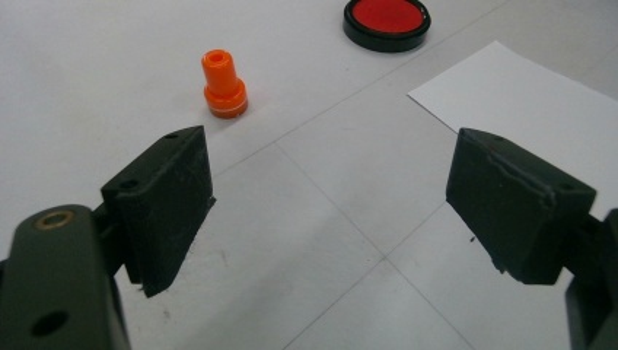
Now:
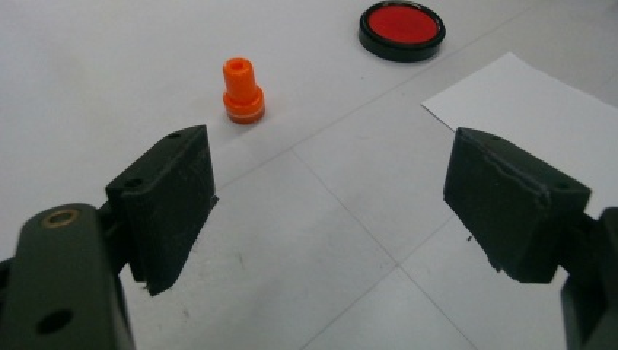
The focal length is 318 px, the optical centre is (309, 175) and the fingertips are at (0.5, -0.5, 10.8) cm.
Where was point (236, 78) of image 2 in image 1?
[216, 71]
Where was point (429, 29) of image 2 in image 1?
[414, 19]
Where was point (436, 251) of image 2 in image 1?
[424, 242]
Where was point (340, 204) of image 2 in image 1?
[325, 197]
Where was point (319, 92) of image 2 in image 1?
[303, 84]
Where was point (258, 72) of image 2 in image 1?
[239, 64]
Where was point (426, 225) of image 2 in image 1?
[413, 216]
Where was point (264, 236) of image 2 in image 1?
[247, 232]
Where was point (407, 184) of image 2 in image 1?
[394, 175]
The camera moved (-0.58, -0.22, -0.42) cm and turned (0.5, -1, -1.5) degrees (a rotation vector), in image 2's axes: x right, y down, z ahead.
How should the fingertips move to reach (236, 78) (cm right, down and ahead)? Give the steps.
Same point in image 1: (216, 71)
Lens distortion: small, but the parallax is too slight for a reliable depth
Estimated depth ≈ 18.2 cm
Right of the camera = (x − centre x) × depth ÷ focal length = (236 − 309) × 18.2 ÷ 318 = -4.2 cm
Down from the camera = (y − centre y) × depth ÷ focal length = (78 − 175) × 18.2 ÷ 318 = -5.6 cm
Offset = (right, down, depth) − fingertips = (-4.2, -5.6, 18.2) − (0.5, -0.5, 10.8) = (-4.7, -5.1, 7.4) cm
If I closed now, would that point be between the fingertips? no
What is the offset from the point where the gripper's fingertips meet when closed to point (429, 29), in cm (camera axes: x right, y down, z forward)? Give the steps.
Same point in image 1: (414, 19)
Lens distortion: small
Without the rotation = (414, 19) rotated by (-0.5, 1, 1.5) degrees = (424, 24)
Shift in x = 424 − 429 = -5 px, too small to triangulate
Estimated depth ≈ 24.9 cm
Right of the camera = (x − centre x) × depth ÷ focal length = (429 − 309) × 24.9 ÷ 318 = 9.4 cm
Down from the camera = (y − centre y) × depth ÷ focal length = (29 − 175) × 24.9 ÷ 318 = -11.4 cm
Offset = (right, down, depth) − fingertips = (9.4, -11.4, 24.9) − (0.5, -0.5, 10.8) = (8.9, -10.9, 14.1) cm
If I closed now, would that point be between the fingertips? no
